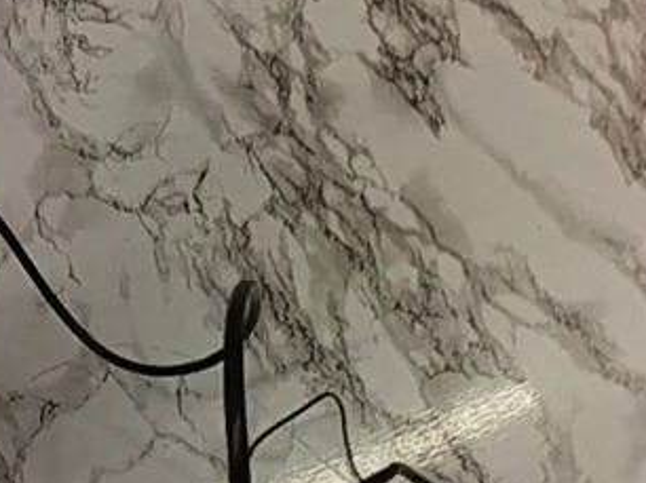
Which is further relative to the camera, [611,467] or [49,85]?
[49,85]

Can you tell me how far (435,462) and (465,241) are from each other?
0.120 metres

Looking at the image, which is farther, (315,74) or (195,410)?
(315,74)

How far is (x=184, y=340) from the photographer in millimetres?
364

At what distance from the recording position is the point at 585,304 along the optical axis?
1.255 ft

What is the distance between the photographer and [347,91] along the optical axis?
425 mm

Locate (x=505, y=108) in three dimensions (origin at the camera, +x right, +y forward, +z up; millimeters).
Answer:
(111, 427, 80)

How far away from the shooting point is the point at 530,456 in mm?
350

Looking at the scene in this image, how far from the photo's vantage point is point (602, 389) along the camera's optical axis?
0.365m

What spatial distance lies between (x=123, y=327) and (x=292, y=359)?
8.9 centimetres

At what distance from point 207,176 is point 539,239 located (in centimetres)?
18.8

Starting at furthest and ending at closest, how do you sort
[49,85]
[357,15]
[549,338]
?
[357,15] → [49,85] → [549,338]

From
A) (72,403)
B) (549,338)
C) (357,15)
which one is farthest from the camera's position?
(357,15)

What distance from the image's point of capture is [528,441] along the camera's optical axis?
0.353m

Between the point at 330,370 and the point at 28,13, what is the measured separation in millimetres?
303

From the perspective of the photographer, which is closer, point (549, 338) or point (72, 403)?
point (72, 403)

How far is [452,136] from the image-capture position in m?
0.417

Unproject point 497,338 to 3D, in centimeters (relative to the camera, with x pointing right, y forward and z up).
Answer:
(9.1, 37.3, -5.1)

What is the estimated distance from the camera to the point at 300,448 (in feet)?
1.136

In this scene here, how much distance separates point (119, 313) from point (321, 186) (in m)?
0.129

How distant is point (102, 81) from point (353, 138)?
0.155 m

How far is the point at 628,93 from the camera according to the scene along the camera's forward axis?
17.27 inches

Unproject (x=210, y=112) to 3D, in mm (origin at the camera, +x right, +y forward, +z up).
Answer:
(-65, 415, 75)
